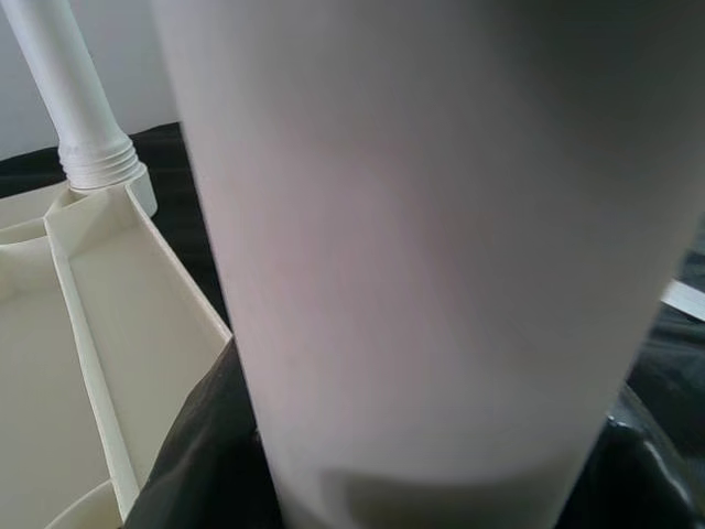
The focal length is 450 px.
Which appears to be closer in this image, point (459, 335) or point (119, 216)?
point (459, 335)

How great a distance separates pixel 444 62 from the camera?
0.127ft

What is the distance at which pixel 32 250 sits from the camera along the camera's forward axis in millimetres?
267

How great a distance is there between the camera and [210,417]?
0.06 m

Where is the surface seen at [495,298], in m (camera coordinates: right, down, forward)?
(0.015, 0.004, 0.048)

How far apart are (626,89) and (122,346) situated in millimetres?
218

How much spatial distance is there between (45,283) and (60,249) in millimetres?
24

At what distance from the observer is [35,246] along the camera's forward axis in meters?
0.27

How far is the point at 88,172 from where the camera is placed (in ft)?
0.93

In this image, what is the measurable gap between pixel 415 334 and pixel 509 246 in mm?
14

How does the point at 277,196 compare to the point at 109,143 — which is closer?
the point at 277,196

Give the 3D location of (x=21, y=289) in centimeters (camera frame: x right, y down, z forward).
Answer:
(-18.8, 1.7, 25.2)

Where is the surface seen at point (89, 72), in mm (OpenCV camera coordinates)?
(-167, -119, 282)

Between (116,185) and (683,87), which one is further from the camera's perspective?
(116,185)

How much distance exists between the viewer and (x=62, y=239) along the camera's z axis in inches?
10.82

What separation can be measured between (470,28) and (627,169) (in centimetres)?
2.0

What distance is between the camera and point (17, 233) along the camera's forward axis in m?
0.27

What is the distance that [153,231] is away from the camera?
0.27m

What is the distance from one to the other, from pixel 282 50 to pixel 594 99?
28mm

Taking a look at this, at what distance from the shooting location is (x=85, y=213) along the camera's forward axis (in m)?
0.28

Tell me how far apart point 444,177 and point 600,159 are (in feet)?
0.05
